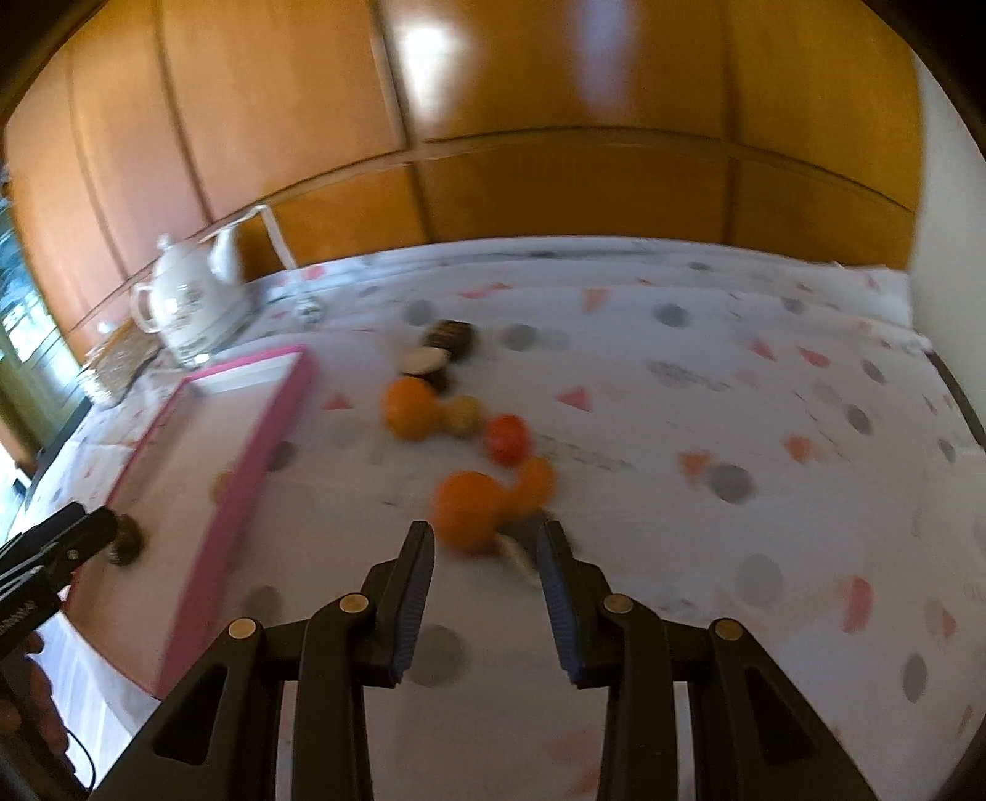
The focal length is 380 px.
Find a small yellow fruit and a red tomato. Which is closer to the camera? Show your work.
Small yellow fruit: pixel (463, 413), depth: about 23.7 cm
Red tomato: pixel (508, 437), depth: about 21.3 cm
Comparison: 21.3 < 23.7
Closer to the camera: red tomato
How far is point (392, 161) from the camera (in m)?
0.380
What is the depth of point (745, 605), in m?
0.137
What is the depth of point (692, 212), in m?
0.356
